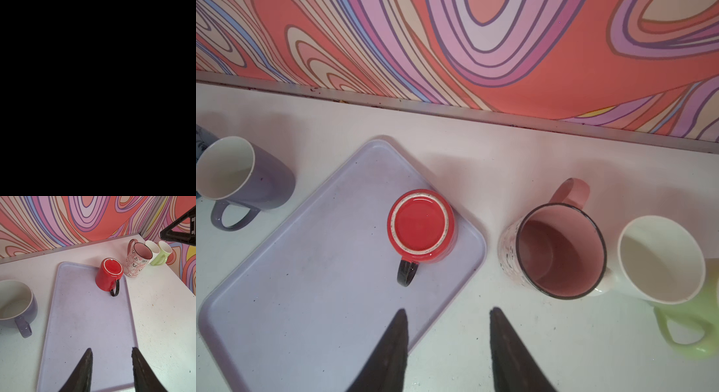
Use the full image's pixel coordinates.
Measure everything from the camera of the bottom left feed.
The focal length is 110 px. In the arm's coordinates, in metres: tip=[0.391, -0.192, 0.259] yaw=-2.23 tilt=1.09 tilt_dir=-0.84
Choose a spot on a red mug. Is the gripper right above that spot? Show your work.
Red mug: at (108, 275)
Where the gripper would land: (79, 366)
Offset right in the image ≈ 0.045 m
Offset up in the image ≈ 0.232 m
Image right, in the arm's axes = (cos(yaw), sin(yaw)) = (cos(-2.23), sin(-2.23)) = (-0.612, -0.790)
Image up, in the arm's axes = (-sin(yaw), cos(yaw)) = (0.790, -0.612)
Move = offset right · image right + offset up · image up = 0.045 · (-0.612, -0.790) + 0.232 · (0.790, -0.612) = (0.156, -0.178) m
Goal = tip + move = (0.391, -0.192) + (0.156, -0.178) = (0.547, -0.370) m
Length of the move = √(0.156² + (-0.178)²) = 0.237 m
Lined up (within 0.02 m)? 0.237 ≥ 0.02, so no
